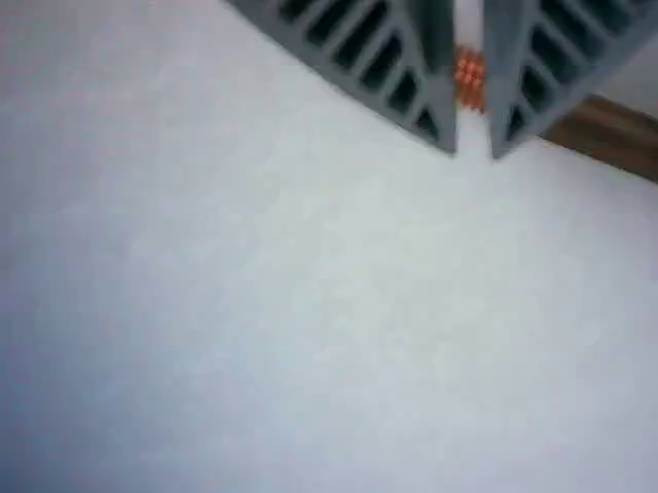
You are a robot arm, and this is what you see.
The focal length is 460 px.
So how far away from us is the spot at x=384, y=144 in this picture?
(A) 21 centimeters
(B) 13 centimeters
A
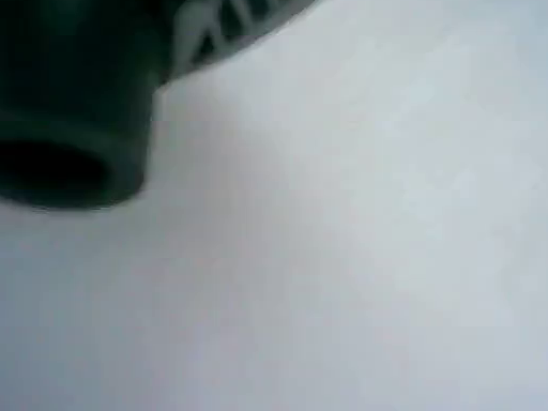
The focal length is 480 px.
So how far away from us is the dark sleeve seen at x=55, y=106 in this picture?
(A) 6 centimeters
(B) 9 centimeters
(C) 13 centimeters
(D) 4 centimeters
A
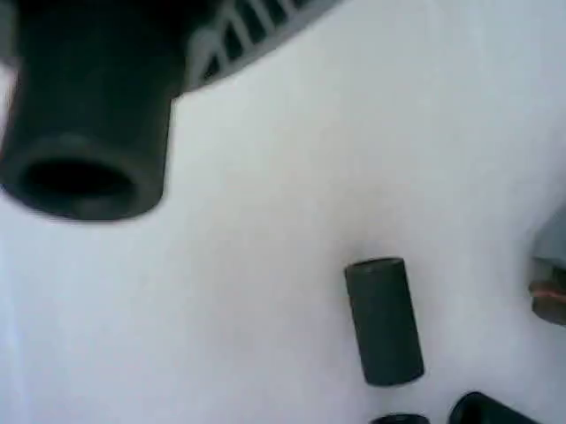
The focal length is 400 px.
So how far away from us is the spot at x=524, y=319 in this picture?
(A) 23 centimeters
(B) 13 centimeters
A
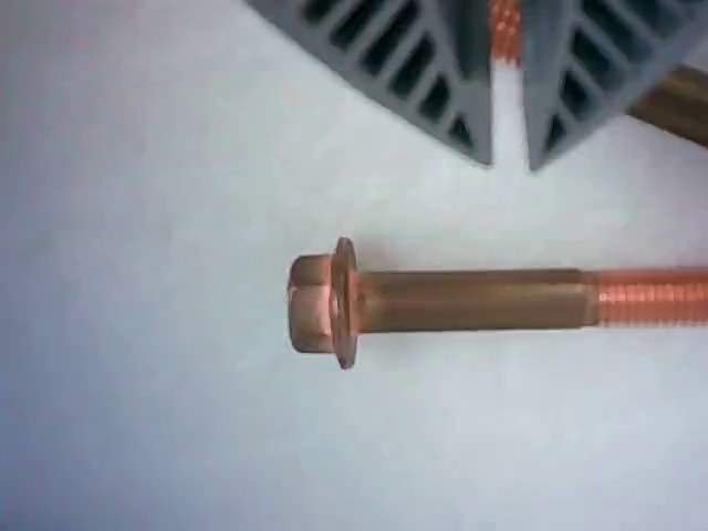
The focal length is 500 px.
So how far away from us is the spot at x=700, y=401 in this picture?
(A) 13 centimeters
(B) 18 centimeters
B
